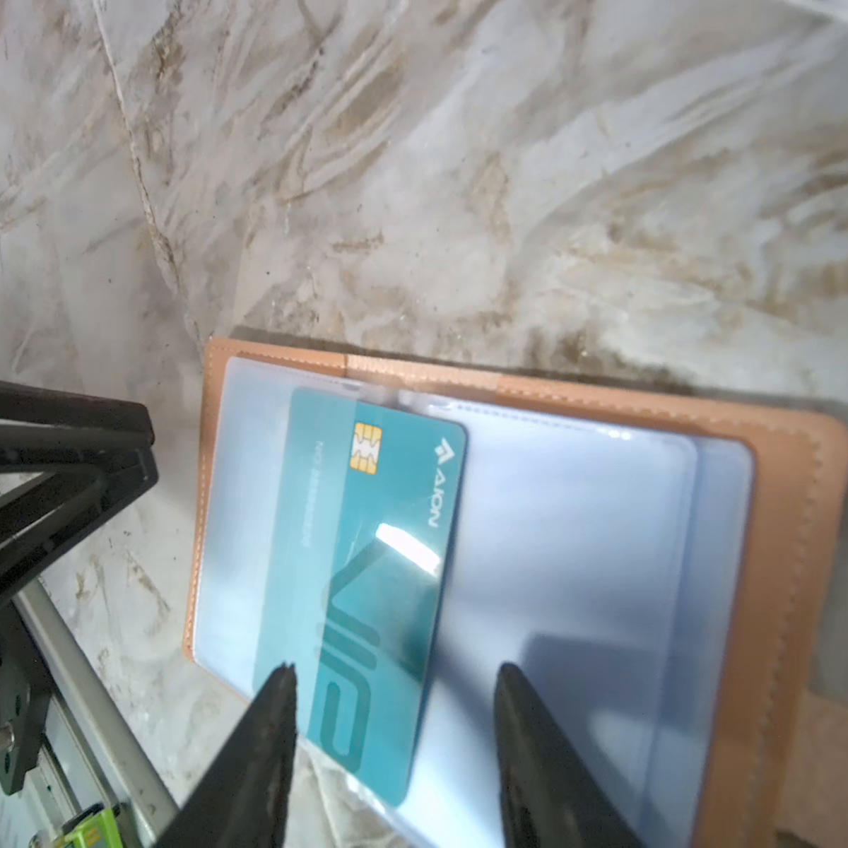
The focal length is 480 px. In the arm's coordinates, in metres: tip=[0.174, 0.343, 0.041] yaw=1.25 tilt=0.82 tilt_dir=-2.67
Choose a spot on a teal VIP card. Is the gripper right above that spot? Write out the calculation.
Teal VIP card: pixel (371, 560)
Where the gripper would land: (431, 665)
Offset right in the picture: about -0.016 m
Offset up in the picture: about 0.021 m
Picture right, in the arm's axes = (cos(yaw), sin(yaw)) = (cos(1.25), sin(1.25)) = (0.315, 0.949)
Picture up, in the arm's axes = (-sin(yaw), cos(yaw)) = (-0.949, 0.315)
Move = offset right * picture right + offset up * picture up = -0.016 * (0.315, 0.949) + 0.021 * (-0.949, 0.315) = (-0.025, -0.009) m
Goal = tip + move = (0.174, 0.343) + (-0.025, -0.009) = (0.149, 0.334) m
Distance to move = sqrt((-0.025)^2 + (-0.009)^2) = 0.027 m
Lined up (within 0.02 m)? 0.027 >= 0.02, so no
